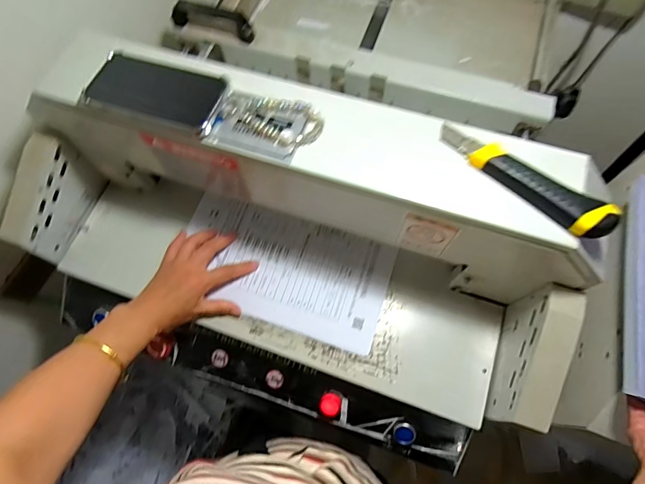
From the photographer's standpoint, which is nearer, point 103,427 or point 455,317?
point 455,317

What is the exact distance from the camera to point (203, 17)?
666 mm

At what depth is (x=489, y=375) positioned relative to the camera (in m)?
0.508

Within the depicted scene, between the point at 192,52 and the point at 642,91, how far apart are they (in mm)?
920

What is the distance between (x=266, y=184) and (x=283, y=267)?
0.136m

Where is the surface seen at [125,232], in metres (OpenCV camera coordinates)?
(-0.301, -0.015, 0.612)

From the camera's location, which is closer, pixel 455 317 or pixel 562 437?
pixel 455 317

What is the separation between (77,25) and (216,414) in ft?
3.184

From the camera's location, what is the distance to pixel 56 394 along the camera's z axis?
14.05 inches

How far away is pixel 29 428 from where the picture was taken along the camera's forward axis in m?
0.327

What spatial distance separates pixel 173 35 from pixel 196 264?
15.67 inches

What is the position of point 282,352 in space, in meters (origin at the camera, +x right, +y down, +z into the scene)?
(-0.052, 0.142, 0.525)

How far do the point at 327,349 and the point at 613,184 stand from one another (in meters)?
0.593

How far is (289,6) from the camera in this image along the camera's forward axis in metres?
0.754

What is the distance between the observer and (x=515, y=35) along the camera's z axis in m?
0.692

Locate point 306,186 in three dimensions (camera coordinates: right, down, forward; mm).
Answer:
(-25, -81, 595)

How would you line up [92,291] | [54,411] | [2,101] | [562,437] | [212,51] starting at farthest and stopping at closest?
[562,437] → [212,51] → [92,291] → [2,101] → [54,411]

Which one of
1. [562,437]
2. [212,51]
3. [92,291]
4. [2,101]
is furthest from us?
[562,437]

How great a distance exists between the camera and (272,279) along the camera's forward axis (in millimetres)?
559

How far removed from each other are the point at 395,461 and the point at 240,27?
125.3 centimetres

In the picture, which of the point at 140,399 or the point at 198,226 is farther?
the point at 140,399

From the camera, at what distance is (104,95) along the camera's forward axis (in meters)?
0.551

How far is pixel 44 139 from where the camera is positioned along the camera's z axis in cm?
50.0
